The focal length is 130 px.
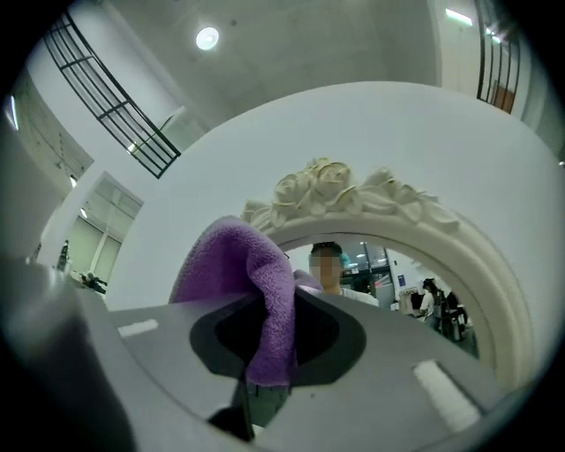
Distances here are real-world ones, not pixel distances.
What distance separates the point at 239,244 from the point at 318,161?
0.464ft

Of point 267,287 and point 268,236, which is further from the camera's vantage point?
point 268,236

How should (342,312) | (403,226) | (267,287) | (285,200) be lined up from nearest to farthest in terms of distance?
(342,312) → (267,287) → (403,226) → (285,200)

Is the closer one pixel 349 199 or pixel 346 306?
pixel 346 306

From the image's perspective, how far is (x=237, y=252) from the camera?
3.78 inches

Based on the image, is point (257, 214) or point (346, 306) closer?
point (346, 306)

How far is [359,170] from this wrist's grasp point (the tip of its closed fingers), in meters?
0.15

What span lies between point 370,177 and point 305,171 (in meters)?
0.08

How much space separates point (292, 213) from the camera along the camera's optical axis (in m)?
0.16

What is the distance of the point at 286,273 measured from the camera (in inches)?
3.57

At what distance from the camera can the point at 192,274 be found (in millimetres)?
85

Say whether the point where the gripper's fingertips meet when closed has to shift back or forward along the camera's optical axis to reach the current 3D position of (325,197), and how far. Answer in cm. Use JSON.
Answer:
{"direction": "forward", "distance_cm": 3.6}

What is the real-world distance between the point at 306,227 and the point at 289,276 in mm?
78

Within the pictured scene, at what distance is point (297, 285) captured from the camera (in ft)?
0.31

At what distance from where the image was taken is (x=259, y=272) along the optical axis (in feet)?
0.29

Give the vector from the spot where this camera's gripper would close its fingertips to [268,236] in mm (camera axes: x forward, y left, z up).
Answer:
(61, 11, 35)

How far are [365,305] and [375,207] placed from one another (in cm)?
9.6

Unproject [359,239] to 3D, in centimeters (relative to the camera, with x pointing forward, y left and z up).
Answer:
(15.1, -9.5, -2.2)

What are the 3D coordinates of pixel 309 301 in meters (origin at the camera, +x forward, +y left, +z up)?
(0.077, -0.017, -0.051)

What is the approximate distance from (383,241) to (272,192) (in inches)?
6.00

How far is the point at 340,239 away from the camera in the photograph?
0.529 feet

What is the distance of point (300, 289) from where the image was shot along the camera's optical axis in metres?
0.09

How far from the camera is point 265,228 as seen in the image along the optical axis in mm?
166

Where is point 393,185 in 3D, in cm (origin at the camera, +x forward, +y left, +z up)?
(11.1, -11.3, 3.7)

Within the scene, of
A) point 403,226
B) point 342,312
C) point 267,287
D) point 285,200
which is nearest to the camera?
point 342,312

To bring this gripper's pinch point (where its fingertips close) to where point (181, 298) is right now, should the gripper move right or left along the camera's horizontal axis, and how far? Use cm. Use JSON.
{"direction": "left", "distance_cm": 7.1}
